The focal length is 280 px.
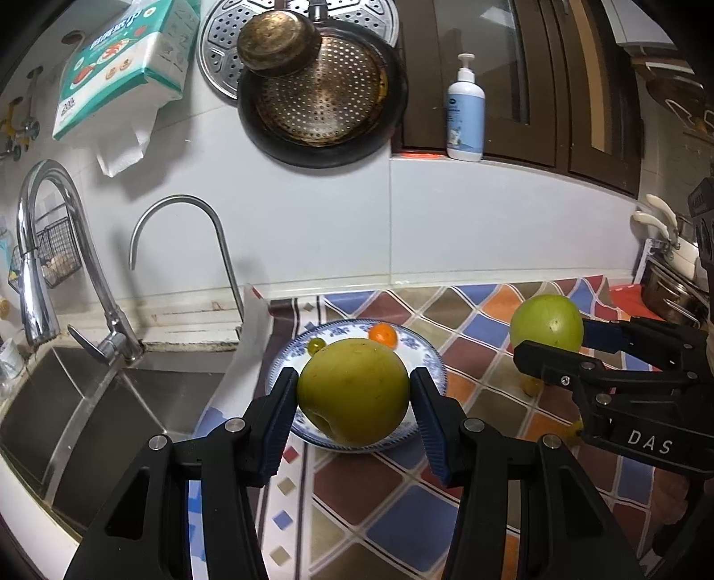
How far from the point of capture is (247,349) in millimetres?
341

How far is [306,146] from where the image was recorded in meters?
0.303

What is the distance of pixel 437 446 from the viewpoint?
76 millimetres

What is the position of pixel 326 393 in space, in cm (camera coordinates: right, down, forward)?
(-1.0, 3.4, 10.0)

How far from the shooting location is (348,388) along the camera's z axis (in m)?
0.099

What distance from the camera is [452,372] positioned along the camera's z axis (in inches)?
12.98

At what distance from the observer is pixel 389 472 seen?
0.733ft

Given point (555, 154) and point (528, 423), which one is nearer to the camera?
point (528, 423)

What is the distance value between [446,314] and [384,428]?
35.8cm

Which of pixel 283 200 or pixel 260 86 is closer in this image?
pixel 260 86

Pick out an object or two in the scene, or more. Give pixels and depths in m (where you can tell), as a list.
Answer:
- steel sink (67, 419)
- yellow-green apple (351, 391): 0.099 m
- soap bottle (467, 117): 0.315 m
- blue-rimmed white plate (430, 357): 0.343 m

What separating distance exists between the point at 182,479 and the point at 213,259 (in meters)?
0.414

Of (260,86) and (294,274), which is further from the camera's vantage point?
(294,274)

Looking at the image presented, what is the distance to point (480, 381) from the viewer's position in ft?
1.021

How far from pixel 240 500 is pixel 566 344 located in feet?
0.525

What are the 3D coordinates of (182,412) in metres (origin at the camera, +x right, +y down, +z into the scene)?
(-0.240, 0.153, 0.309)

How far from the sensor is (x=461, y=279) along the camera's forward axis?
17.76 inches
